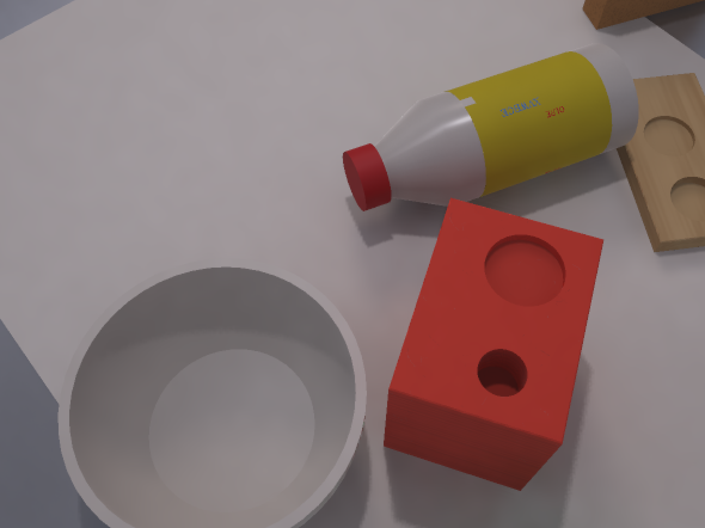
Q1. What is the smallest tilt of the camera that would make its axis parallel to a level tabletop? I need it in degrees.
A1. 62

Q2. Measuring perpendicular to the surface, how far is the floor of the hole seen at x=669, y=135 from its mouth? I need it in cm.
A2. 0.3

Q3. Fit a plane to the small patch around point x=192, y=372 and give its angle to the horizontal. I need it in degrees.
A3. 0

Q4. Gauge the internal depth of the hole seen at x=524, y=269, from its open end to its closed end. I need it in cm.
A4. 0.4

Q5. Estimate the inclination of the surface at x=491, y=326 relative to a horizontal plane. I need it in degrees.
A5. 0

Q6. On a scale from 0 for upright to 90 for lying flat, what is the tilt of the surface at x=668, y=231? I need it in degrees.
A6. 90

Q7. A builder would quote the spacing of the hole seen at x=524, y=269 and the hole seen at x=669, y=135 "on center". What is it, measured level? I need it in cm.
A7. 15.2

